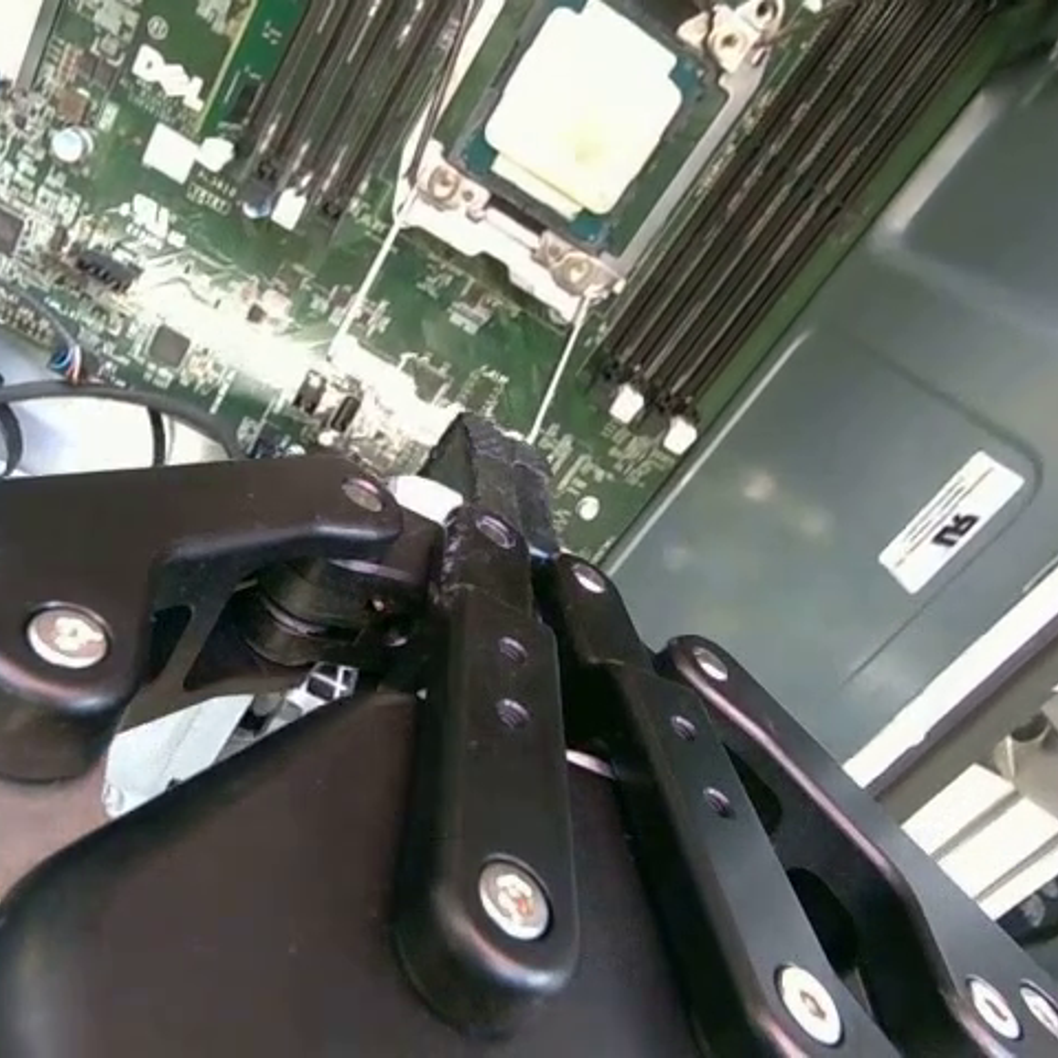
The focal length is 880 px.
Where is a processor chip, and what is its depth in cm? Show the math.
Pixel: (589, 104)
Edge pixels: (515, 69), (653, 151)
Span in the image = √((653 − 515)² + (151 − 69)²) = 161 px
True span ≈ 4.4 cm
Distance = focal length × true span / span in the image = 880 × 4.4 / 161 = 24.0 cm
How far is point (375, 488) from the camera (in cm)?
11.8
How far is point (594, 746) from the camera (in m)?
0.10
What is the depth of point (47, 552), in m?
0.08
